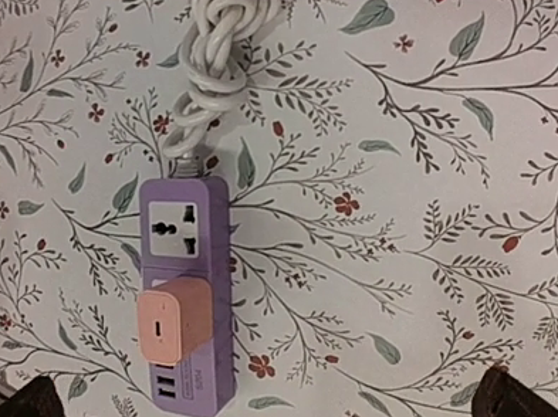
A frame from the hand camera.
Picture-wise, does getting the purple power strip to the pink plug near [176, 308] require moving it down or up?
Up
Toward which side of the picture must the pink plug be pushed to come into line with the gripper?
Right
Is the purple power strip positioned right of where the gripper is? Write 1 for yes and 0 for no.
0
